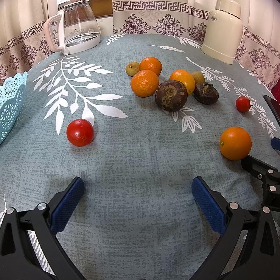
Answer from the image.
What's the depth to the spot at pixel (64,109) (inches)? 6.5 in
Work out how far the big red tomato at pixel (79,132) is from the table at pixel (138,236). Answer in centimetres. 10.6 cm
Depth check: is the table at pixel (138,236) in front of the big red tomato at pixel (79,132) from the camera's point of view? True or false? True
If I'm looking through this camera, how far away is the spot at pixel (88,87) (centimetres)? 19.3 cm
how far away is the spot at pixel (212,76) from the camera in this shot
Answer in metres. 0.223 m
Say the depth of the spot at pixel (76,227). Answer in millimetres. 84 mm
